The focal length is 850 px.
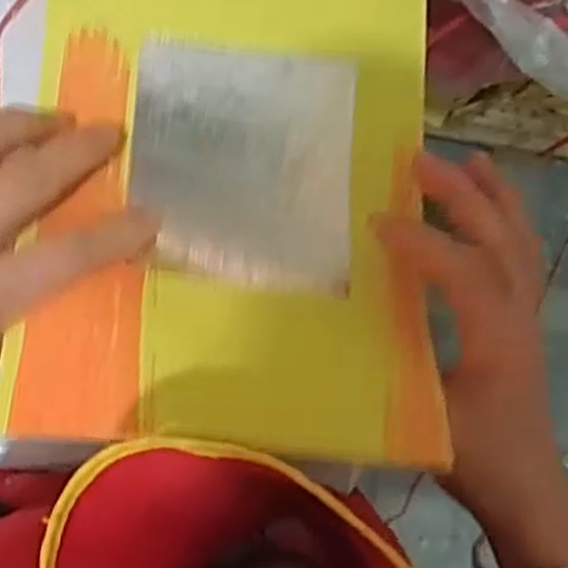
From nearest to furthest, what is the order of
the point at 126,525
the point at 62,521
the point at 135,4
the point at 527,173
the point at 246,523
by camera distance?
the point at 62,521 → the point at 126,525 → the point at 246,523 → the point at 135,4 → the point at 527,173

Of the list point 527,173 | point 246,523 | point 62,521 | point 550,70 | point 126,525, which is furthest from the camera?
point 527,173

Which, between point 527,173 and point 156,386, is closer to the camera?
point 156,386

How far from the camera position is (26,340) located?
11.07 inches

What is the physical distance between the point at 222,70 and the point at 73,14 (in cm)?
6.3

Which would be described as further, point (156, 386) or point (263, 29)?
point (263, 29)

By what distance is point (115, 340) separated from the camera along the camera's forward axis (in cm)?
28.5

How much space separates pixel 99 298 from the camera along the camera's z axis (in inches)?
11.56

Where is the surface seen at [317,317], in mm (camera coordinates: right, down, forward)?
(12, 12, 312)

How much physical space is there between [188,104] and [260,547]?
0.176 metres

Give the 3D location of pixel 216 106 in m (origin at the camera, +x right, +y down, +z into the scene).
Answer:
(-0.028, -0.072, 0.348)

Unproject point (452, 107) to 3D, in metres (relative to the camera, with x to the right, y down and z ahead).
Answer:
(0.245, -0.257, 1.271)

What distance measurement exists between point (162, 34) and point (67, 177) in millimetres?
84

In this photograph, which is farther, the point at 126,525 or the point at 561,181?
the point at 561,181

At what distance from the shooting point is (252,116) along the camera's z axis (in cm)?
35.2

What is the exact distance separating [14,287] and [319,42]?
16.9 cm

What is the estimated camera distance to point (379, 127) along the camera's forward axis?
356 mm

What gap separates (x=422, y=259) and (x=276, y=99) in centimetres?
9.2

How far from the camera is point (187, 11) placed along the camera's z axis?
35.2 cm

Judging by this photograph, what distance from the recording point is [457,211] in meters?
0.326

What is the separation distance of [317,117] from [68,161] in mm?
109

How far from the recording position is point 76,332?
285mm

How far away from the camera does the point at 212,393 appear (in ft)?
0.936
